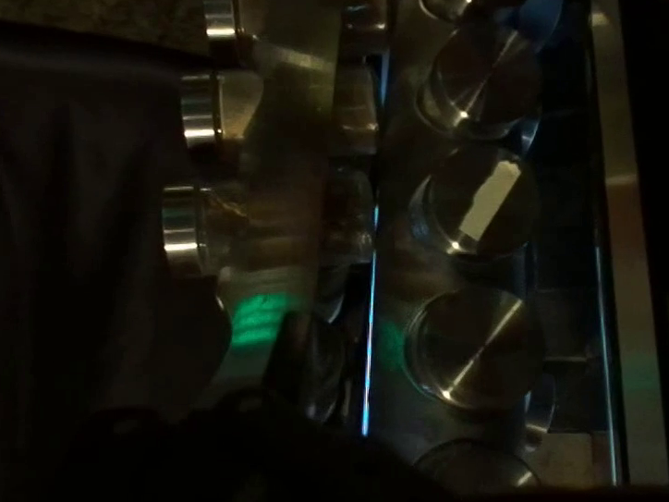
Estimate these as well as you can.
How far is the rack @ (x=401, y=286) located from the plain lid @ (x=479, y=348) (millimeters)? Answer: Just about 50 mm.
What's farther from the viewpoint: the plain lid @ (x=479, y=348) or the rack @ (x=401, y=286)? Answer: Looks like the rack.
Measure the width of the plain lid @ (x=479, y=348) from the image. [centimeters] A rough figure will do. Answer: Just about 5 cm.
